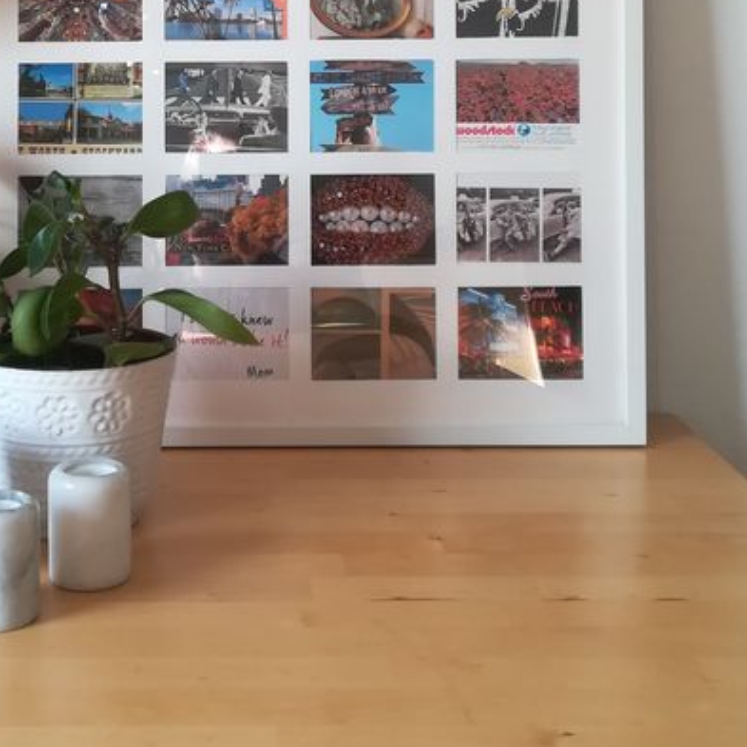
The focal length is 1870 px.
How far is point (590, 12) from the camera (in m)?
1.823
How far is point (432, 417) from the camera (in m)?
1.817
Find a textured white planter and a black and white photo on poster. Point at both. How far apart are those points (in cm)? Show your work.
Textured white planter: at (73, 421), depth ~ 153.7 cm
Black and white photo on poster: at (227, 107), depth ~ 182.7 cm
Offset in the image plane ~ 28.8 cm
Depth offset = 182.7 - 153.7 = 29.0 cm
Straight-line distance = sqrt(offset in the image plane**2 + depth offset**2) = sqrt(28.8**2 + 29.0**2) = 40.9 cm
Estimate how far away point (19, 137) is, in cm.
182.3
